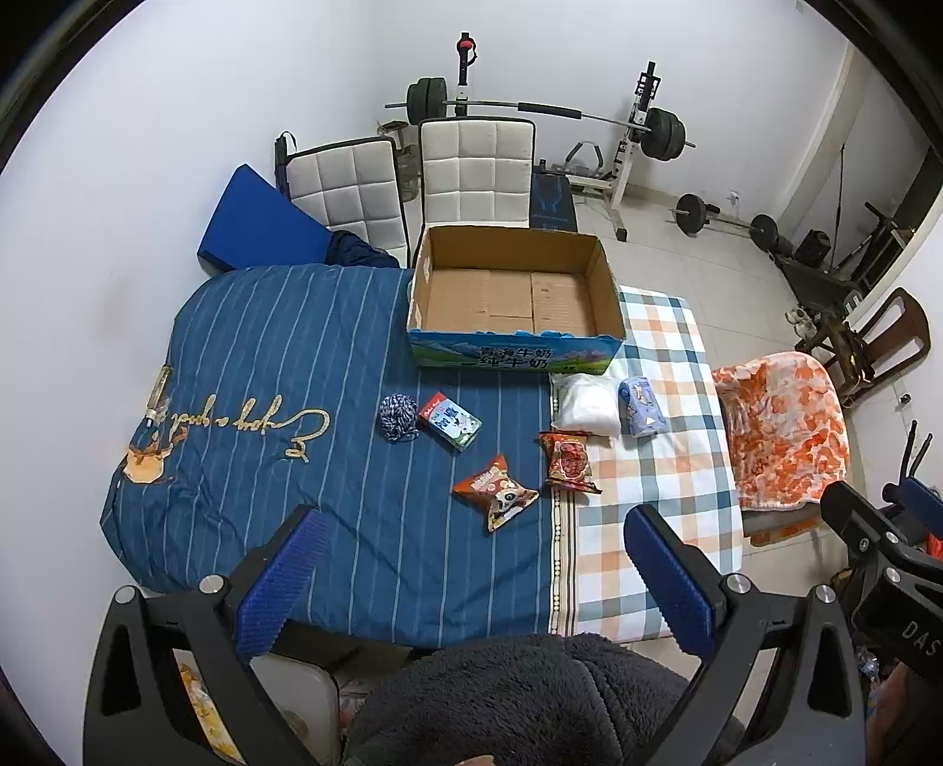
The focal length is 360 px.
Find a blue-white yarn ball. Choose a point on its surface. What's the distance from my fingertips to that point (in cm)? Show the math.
Where the fingertips would meet: at (472, 493), depth ≈ 13.1 cm
Blue-white yarn ball: at (395, 415), depth ≈ 51.4 cm
Ahead = object depth − fingertip depth = 51.4 − 13.1 = 38.3 cm
Right of the fingertips ≈ -11.1 cm
Down from the fingertips ≈ -1.0 cm
Total distance = √(ahead² + right² + down²) = √(38.3² + (-11.1)² + (-1.0)²) = 39.9 cm
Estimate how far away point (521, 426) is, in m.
0.549
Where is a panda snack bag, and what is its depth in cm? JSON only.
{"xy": [495, 490], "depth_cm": 46.6}
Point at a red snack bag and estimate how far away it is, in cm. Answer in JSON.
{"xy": [569, 461], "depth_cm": 50.0}
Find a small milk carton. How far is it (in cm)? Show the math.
Position in the image: (448, 421)
Opposite edges: (426, 403), (473, 438)
Size in the image = √((473 − 426)² + (438 − 403)²) = 59 px
Real size ≈ 8.8 cm
Distance = focal length × real size / size in the image = 360 × 8.8 / 59 = 53.7 cm
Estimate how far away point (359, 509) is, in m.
0.485
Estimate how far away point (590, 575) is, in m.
0.448
